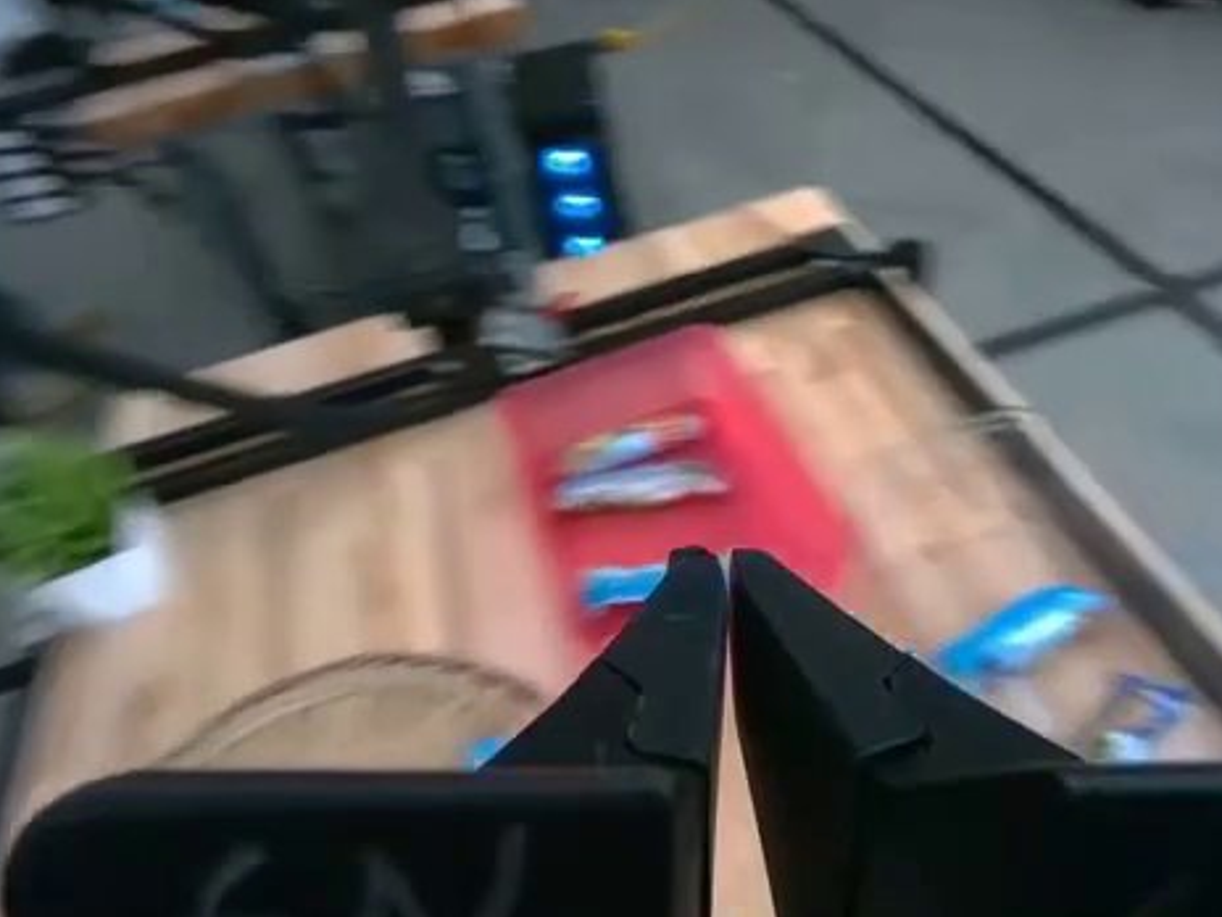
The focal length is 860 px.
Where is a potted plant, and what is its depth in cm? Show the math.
Position in the image: (40, 507)
Opposite edges: (1, 432), (114, 619)
Size in the image = sqrt((114 - 1)^2 + (619 - 432)^2) = 218 px
Physical size ≈ 15.7 cm
Distance from the camera = focal length * physical size / size in the image = 860 * 15.7 / 218 = 61.9 cm
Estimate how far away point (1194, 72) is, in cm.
271.8
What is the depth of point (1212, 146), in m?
2.417
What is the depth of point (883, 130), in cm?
273.9
